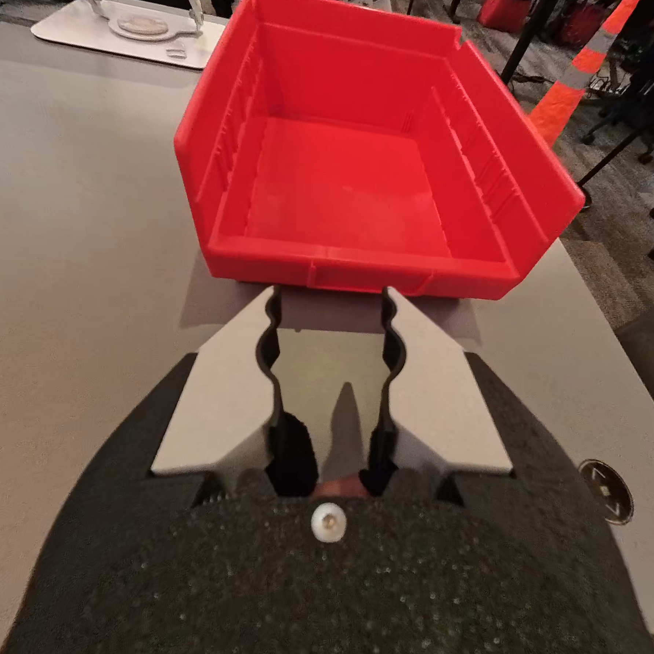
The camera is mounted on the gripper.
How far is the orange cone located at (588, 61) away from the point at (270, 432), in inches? 74.9 in
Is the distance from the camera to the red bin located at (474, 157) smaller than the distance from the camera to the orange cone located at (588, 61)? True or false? true
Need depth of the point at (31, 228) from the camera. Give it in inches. 8.8 in
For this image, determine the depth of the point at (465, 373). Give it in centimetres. 8.4 cm
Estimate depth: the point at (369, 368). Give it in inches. 8.1 in
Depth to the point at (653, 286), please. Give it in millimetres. 1278 mm
